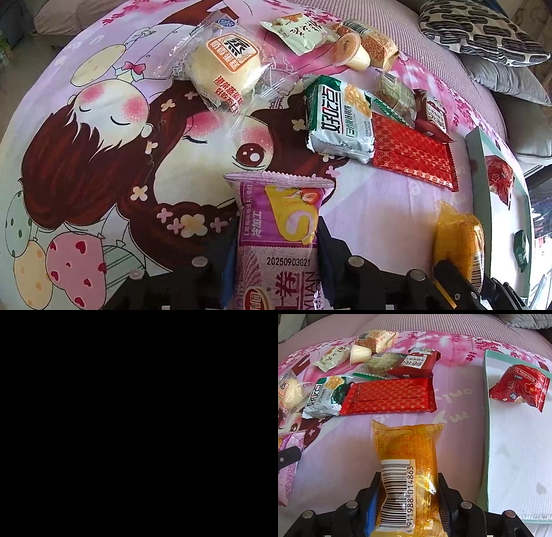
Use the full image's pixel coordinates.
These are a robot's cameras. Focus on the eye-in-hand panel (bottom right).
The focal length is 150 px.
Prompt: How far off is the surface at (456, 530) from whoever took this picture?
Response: About 2.4 inches

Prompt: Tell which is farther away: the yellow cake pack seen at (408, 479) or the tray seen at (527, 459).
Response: The tray

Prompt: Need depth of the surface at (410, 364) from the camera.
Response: About 7.7 inches

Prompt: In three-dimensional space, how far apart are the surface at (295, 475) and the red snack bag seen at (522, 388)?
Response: About 11.5 inches

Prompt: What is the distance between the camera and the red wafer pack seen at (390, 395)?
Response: About 7.2 inches

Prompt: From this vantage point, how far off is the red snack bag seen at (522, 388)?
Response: About 5.4 inches

